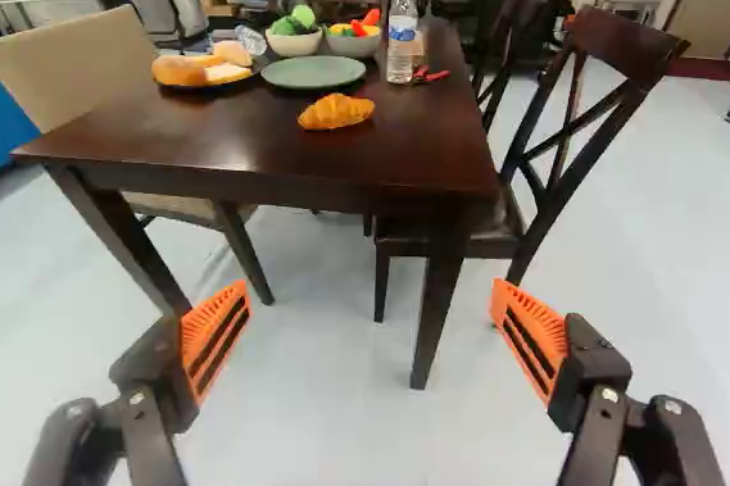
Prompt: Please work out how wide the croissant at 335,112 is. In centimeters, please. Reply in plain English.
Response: The true width of the croissant at 335,112 is 6.2 centimeters.

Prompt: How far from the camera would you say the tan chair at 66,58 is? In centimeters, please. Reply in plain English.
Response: Looking through the camera, the tan chair at 66,58 is about 76.4 centimeters away.

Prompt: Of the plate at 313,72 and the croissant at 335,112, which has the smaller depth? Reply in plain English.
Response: Between the croissant at 335,112 and the plate at 313,72, the nearer to the camera turns out to be the croissant.

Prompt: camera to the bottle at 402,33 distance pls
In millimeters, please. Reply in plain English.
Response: Along the camera's viewing axis, the bottle at 402,33 is 649 millimeters out.

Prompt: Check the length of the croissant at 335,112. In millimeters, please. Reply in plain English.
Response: Taking its longest dimension, the croissant at 335,112 measures about 125 millimeters.

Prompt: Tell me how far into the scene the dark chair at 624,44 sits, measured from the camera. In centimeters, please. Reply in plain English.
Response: The dark chair at 624,44 is at a depth of 52.3 centimeters.

